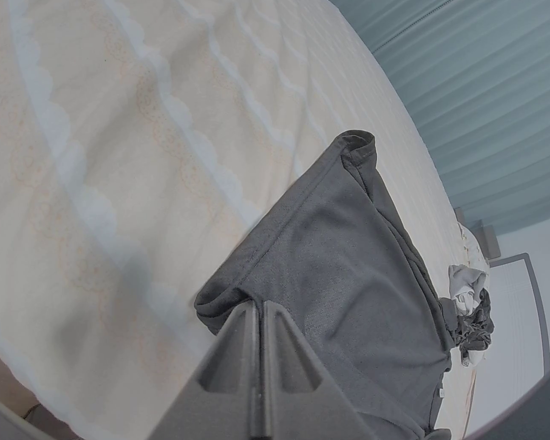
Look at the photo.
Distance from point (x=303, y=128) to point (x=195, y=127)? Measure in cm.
~11.7 centimetres
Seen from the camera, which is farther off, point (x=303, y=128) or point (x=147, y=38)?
point (x=303, y=128)
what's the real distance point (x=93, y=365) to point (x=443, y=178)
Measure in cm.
~192.6 centimetres
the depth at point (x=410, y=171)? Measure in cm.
~52.0 centimetres
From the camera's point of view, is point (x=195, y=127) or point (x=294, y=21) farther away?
point (x=294, y=21)
